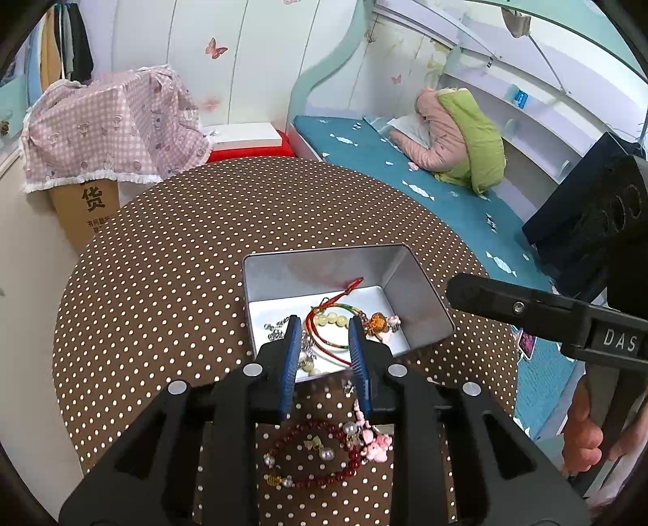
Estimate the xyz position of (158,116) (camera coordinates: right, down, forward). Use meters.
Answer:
(-0.715, -0.626, 0.761)

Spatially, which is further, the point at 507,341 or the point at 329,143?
the point at 329,143

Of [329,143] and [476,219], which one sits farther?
[329,143]

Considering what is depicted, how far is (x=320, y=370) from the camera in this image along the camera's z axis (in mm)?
190

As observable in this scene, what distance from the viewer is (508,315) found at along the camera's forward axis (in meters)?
0.09

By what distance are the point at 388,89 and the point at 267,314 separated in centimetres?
182.4

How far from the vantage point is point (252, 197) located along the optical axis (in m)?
0.33

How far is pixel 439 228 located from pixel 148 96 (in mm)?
1094

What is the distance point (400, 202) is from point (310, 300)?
0.26 m

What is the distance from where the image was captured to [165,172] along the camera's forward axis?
0.95 meters

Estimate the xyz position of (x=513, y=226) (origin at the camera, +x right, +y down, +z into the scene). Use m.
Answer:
(1.078, -0.195, 1.109)

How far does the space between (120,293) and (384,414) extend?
10.12 inches

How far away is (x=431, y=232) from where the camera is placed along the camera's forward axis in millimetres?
359

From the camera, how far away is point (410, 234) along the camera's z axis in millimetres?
342

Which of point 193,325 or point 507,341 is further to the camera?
point 507,341

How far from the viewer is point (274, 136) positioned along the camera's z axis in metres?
1.21

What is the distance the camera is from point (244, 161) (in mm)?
387

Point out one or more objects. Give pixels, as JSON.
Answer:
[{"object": "dark red bead bracelet", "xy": [324, 457]}]
